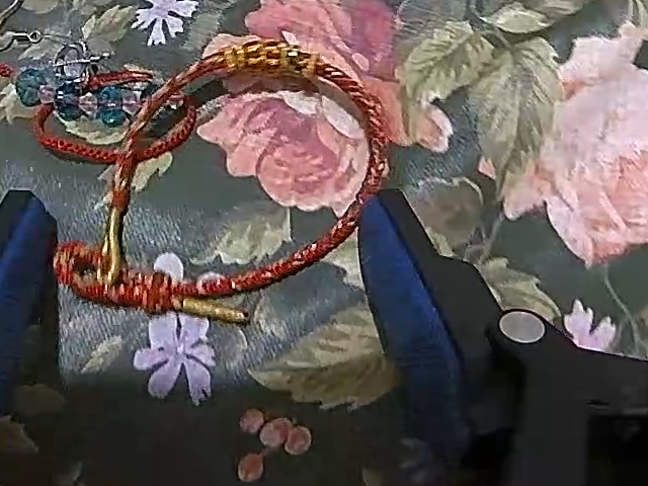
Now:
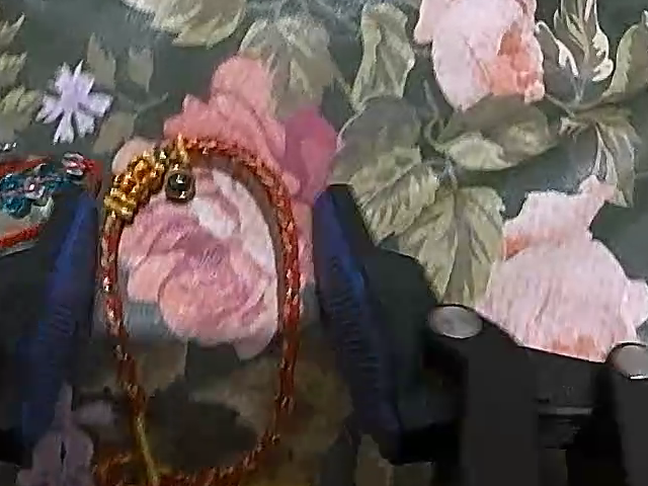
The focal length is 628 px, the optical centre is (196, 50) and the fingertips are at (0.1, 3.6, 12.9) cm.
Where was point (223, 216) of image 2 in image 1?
[305, 96]
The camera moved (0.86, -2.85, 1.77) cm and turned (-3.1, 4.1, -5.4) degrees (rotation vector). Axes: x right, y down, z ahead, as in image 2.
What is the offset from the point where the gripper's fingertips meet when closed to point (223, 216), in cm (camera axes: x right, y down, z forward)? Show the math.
In image 1: (305, 96)
Lens distortion: small
Corrected for the turn = (305, 96) rotated by (3.1, -4.1, 5.4) degrees = (256, 70)
Shift in y = 70 - 216 = -146 px
Pixels from centre = 70 - 50 = 20 px
Depth = (focal length * move down - pixels from centre * move ahead) / shift = (628 * (-2.85) - 20 * 1.77) / (-146) = (-1789.8 - 35.4) / (-146) = -1825.2 / (-146) = 12.5 cm
Right of the camera = (x - centre x) * depth / focal length = (223 - 196) * 12.5 / 628 = 0.5 cm
Down from the camera = (y - centre y) * depth / focal length = (216 - 50) * 12.5 / 628 = 3.3 cm
From the fingertips = (right, down, depth) - fingertips = (0.5, 3.3, 12.5) - (0.1, 3.6, 12.9) = (0.4, -0.3, -0.4) cm
Would the fingertips close on that exact spot? yes
